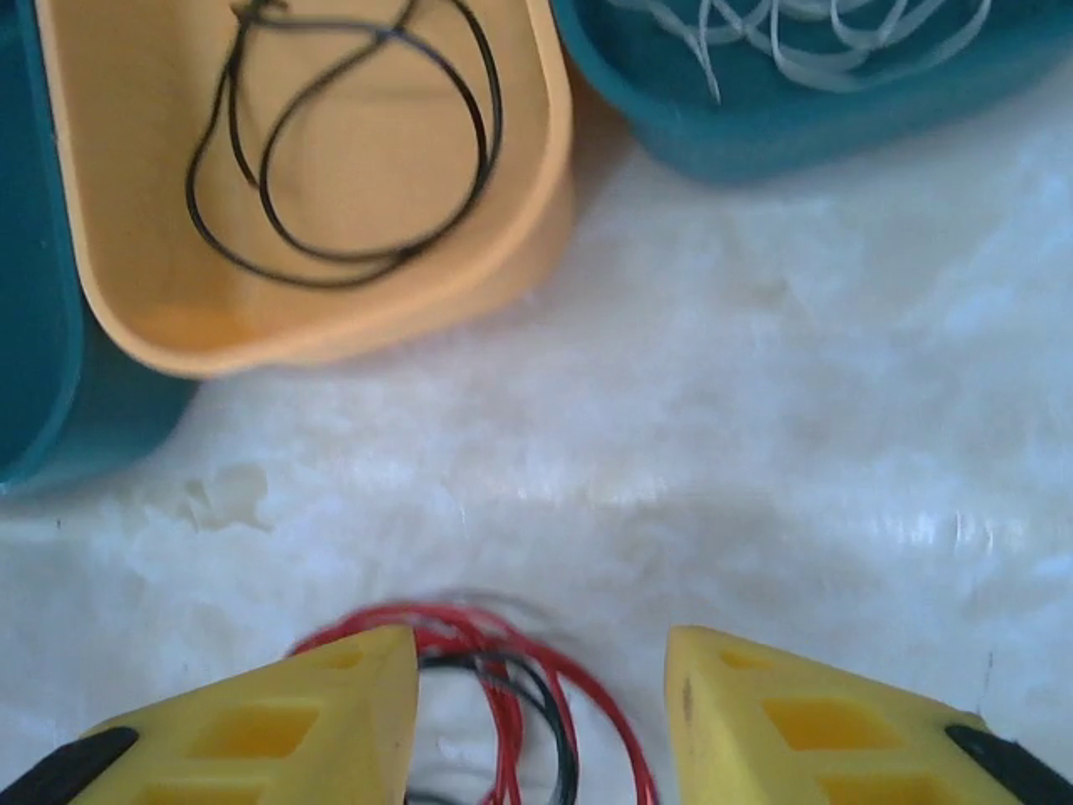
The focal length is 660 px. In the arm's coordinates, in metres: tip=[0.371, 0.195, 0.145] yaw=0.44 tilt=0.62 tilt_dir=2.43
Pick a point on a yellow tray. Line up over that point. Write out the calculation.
Yellow tray: pixel (554, 118)
Where the gripper would land: (646, 556)
Gap right in the image ≈ -0.014 m
Gap up in the image ≈ 0.119 m
Image right, in the arm's axes = (cos(yaw), sin(yaw)) = (cos(0.44), sin(0.44)) = (0.905, 0.426)
Image up, in the arm's axes = (-sin(yaw), cos(yaw)) = (-0.426, 0.905)
Move = gap right × image right + gap up × image up = -0.014 × (0.905, 0.426) + 0.119 × (-0.426, 0.905) = (-0.063, 0.102) m
New position = tip + move = (0.371, 0.195) + (-0.063, 0.102) = (0.308, 0.297) m
Distance to move = √((-0.063)² + 0.102²) = 0.120 m
Lined up before moving (within 0.02 m)? 0.120 ≥ 0.02, so no
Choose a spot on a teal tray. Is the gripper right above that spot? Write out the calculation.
Teal tray: pixel (755, 143)
Where the gripper would land: (646, 556)
Gap right in the image ≈ 0.036 m
Gap up in the image ≈ 0.112 m
Image right, in the arm's axes = (cos(yaw), sin(yaw)) = (cos(0.44), sin(0.44)) = (0.905, 0.426)
Image up, in the arm's axes = (-sin(yaw), cos(yaw)) = (-0.426, 0.905)
Move = gap right × image right + gap up × image up = 0.036 × (0.905, 0.426) + 0.112 × (-0.426, 0.905) = (-0.015, 0.117) m
New position = tip + move = (0.371, 0.195) + (-0.015, 0.117) = (0.356, 0.312) m
Distance to move = √((-0.015)² + 0.117²) = 0.118 m
Lined up (within 0.02 m)? 0.118 ≥ 0.02, so no
